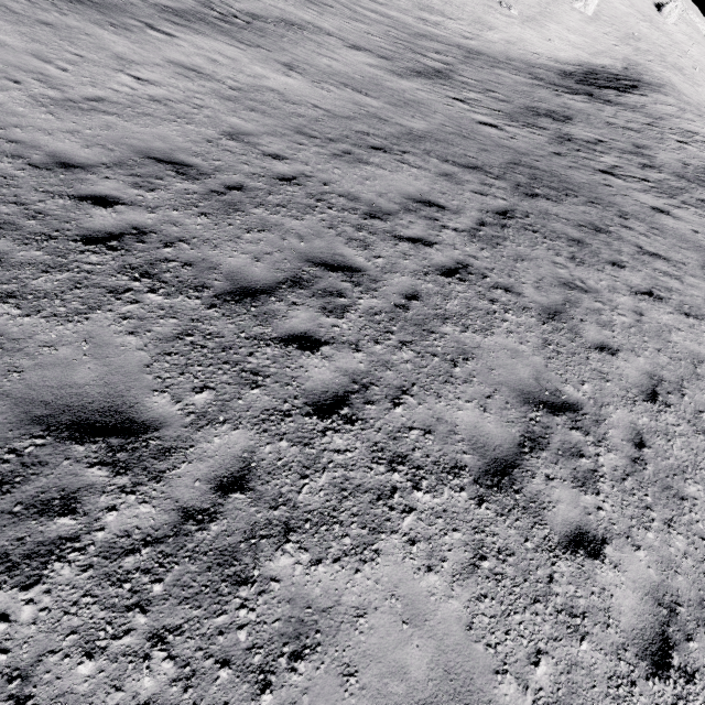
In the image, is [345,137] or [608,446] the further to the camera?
[345,137]

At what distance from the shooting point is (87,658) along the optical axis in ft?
7.88

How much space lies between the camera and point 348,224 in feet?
23.5

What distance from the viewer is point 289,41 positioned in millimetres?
15367

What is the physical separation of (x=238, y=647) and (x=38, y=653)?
1.29 metres

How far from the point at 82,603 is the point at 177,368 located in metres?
2.19

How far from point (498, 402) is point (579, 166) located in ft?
49.6

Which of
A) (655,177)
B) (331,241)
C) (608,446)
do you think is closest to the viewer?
(608,446)

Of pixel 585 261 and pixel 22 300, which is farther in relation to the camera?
pixel 585 261

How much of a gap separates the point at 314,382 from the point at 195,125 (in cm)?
761

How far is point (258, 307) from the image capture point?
4973 millimetres

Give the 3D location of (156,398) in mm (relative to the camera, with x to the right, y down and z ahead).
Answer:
(-2062, 482, 3717)

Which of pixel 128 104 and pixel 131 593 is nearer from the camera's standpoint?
pixel 131 593

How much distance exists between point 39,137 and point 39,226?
279 centimetres

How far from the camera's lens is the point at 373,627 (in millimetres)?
2936

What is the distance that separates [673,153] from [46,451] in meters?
31.7

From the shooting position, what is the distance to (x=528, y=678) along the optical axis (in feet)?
9.96

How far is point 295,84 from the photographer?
40.2 ft

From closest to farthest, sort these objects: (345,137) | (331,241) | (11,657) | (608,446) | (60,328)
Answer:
(11,657), (60,328), (608,446), (331,241), (345,137)

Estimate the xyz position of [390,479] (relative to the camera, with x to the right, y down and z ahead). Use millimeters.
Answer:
(411, 1377, 3816)

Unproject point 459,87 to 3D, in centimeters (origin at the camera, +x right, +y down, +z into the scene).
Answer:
(602, -1486, 1977)

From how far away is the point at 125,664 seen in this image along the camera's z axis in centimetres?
243

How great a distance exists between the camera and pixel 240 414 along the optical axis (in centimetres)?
384
